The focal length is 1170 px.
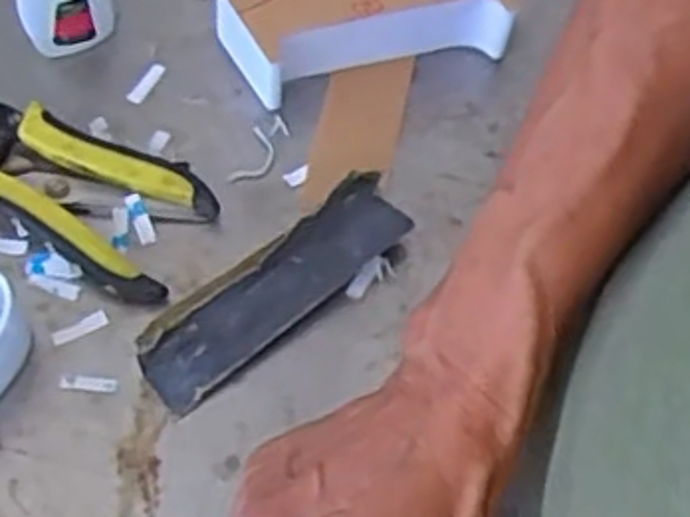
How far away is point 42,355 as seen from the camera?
19.96 inches

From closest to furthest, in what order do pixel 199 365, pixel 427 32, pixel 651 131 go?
1. pixel 651 131
2. pixel 199 365
3. pixel 427 32

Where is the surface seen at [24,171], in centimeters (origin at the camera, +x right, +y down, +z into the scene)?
(-15.0, -4.1, 54.3)

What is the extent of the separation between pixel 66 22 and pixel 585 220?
29.7cm

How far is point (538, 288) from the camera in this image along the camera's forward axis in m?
0.39

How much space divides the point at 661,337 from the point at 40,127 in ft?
1.07

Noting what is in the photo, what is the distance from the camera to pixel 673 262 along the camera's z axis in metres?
0.33

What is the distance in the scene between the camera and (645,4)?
0.38m

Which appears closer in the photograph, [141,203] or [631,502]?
[631,502]

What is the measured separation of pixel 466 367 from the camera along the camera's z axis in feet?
1.29

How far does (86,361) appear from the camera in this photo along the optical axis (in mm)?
507

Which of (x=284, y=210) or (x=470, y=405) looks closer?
(x=470, y=405)

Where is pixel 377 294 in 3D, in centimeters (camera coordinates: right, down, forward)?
(1.5, 1.6, 52.9)

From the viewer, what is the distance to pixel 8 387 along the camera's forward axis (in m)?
0.50

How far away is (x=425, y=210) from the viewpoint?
21.42 inches

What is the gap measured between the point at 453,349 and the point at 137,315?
172mm

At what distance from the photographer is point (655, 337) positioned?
315mm

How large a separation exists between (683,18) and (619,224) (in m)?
0.07

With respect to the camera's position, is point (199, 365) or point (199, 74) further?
point (199, 74)

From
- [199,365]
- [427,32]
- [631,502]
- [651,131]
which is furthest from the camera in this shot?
[427,32]

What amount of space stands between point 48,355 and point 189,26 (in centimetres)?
18.8

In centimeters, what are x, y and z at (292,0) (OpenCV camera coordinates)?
(-2.5, -12.2, 54.5)

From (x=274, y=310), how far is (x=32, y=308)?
0.11 metres
